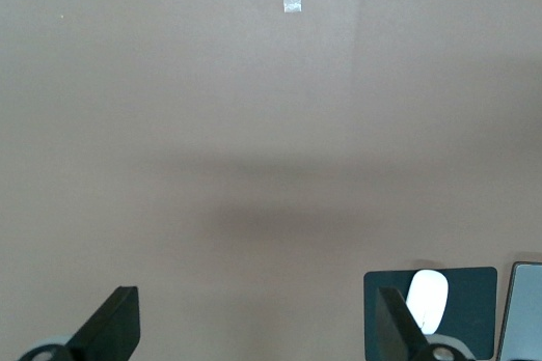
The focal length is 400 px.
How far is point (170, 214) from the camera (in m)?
0.615
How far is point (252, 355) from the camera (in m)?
0.656
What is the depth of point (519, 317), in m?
0.625
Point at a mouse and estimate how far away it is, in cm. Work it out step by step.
Position in the image: (429, 287)
Endpoints: (407, 295), (444, 307)
Span in pixels = √((444 - 407)² + (307 - 295)²) = 39 px
True span ≈ 6.2 cm
Depth = focal length × true span / span in pixels = 400 × 6.2 / 39 = 63.6 cm
